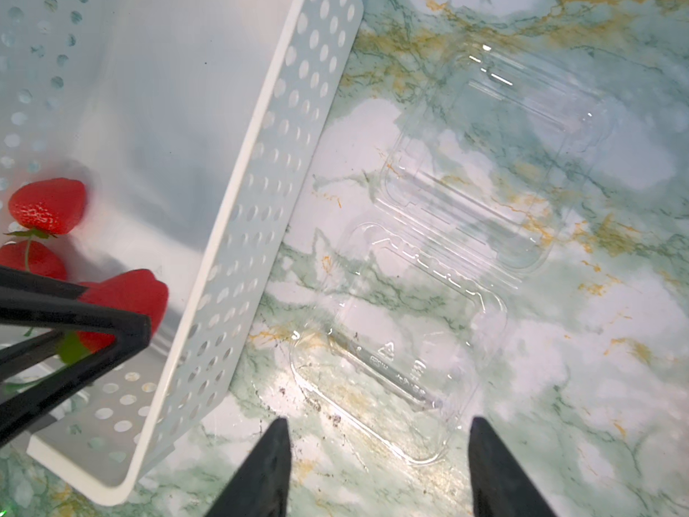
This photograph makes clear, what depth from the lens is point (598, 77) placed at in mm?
196

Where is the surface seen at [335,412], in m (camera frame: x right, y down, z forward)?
(-0.005, 0.095, 0.257)

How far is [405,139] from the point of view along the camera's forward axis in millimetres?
230

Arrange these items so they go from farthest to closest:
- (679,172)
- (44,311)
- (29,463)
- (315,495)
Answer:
(29,463) > (315,495) > (679,172) > (44,311)

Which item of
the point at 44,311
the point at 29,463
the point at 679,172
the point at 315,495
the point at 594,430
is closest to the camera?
the point at 44,311

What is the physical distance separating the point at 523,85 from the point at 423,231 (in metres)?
0.10

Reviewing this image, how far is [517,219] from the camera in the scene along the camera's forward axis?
0.21m

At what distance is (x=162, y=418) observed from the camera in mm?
202

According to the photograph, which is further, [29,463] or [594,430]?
[29,463]

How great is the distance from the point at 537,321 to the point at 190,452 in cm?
25.9

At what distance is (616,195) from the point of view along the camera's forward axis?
0.20 m

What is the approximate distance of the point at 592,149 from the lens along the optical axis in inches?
7.84

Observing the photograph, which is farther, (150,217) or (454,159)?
(150,217)

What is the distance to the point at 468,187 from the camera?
22.1 centimetres

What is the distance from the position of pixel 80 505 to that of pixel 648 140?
0.47 metres

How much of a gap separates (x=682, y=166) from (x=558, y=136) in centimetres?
6.5

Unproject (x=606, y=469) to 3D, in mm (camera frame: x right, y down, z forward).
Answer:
(148, 110, 209)

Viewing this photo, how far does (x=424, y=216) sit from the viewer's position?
23.0 centimetres

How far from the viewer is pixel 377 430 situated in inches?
9.78

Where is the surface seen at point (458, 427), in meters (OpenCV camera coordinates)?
(0.071, 0.096, 0.232)

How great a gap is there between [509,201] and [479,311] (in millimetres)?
64

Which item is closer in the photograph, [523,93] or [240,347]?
[523,93]

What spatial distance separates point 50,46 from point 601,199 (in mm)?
376
